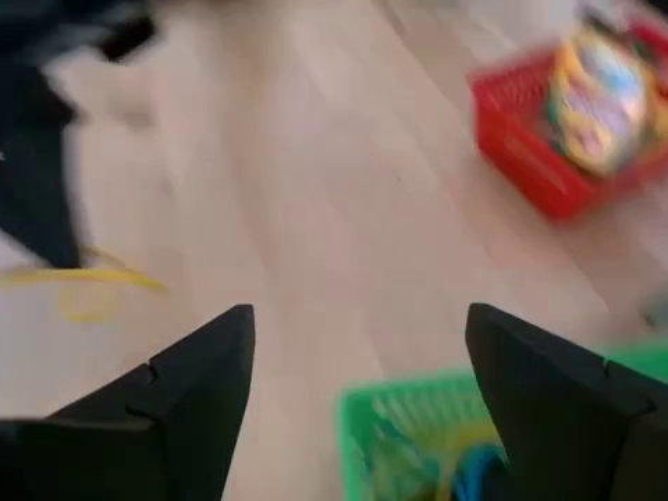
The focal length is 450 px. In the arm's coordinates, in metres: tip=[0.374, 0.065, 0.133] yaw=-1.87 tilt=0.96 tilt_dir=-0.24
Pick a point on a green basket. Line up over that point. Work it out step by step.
Green basket: pixel (414, 419)
Going straight down, the gripper lands at: (368, 437)
Offset right in the image ≈ 0.022 m
Offset up in the image ≈ 0.009 m
Image right, in the arm's axes = (cos(yaw), sin(yaw)) = (cos(-1.87), sin(-1.87)) = (-0.295, -0.956)
Image up, in the arm's axes = (-sin(yaw), cos(yaw)) = (0.956, -0.295)
Move = offset right × image right + offset up × image up = 0.022 × (-0.295, -0.956) + 0.009 × (0.956, -0.295) = (0.002, -0.024) m
Goal = tip + move = (0.374, 0.065) + (0.002, -0.024) = (0.376, 0.041) m
Distance to move = √(0.002² + (-0.024)²) = 0.024 m
Lined up to begin with (within 0.02 m)? 0.024 ≥ 0.02, so no
